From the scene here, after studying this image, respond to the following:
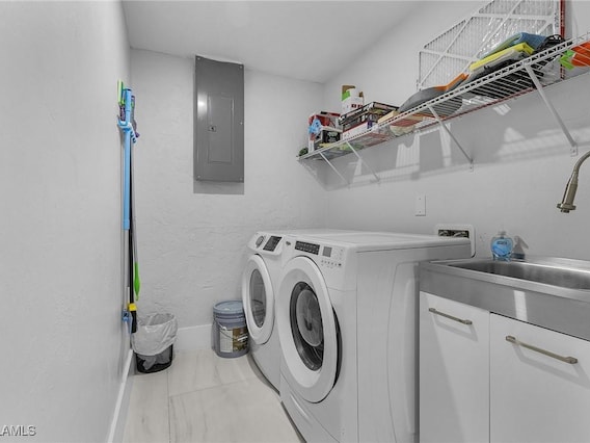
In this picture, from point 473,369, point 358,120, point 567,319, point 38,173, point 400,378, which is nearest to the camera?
point 38,173

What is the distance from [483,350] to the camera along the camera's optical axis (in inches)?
42.5

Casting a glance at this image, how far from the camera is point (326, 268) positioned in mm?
1373

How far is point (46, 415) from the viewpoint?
0.62 meters

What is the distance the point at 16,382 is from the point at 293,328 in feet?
4.58

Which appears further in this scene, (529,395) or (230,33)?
(230,33)

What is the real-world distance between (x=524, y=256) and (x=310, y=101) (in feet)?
7.65

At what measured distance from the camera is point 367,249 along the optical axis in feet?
4.31

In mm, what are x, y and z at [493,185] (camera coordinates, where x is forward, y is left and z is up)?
(1584, -1011, 181)

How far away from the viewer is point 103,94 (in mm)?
1255

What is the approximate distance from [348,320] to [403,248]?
413 mm

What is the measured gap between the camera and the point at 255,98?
2861mm

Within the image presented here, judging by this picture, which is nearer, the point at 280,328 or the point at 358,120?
the point at 280,328

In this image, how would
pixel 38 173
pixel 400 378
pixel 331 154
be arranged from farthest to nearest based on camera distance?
1. pixel 331 154
2. pixel 400 378
3. pixel 38 173

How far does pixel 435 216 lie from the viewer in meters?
1.91

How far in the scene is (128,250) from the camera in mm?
1930

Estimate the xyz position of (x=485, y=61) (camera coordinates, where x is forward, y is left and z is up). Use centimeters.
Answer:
(121, -74, 62)

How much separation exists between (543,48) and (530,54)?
0.04m

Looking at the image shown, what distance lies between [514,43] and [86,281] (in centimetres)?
168

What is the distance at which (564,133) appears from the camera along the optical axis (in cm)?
128

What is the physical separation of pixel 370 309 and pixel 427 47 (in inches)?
65.4

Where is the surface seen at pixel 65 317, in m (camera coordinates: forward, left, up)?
(0.75, 0.55, -0.23)

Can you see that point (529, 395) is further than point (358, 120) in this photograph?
No
